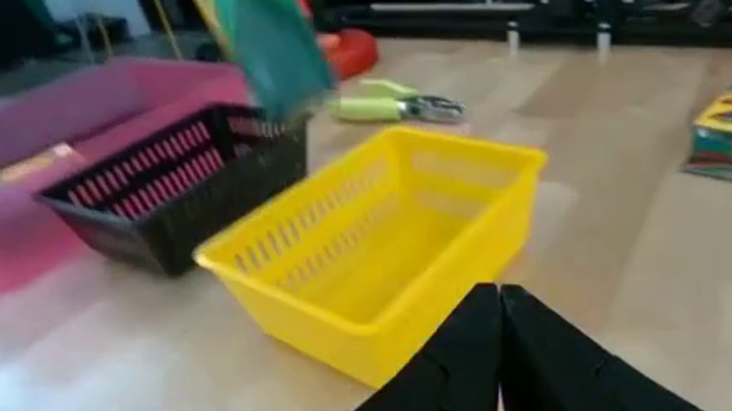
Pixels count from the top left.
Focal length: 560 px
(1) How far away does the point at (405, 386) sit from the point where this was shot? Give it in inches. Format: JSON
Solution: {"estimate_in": 2.6}
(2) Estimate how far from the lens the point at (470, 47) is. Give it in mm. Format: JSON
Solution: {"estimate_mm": 686}
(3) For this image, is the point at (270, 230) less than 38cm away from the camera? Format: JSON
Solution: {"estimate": true}
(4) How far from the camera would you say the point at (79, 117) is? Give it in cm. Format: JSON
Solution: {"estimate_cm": 59.3}
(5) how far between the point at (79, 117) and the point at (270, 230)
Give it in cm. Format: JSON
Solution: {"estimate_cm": 38.8}
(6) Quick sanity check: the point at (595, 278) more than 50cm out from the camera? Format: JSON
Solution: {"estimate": false}
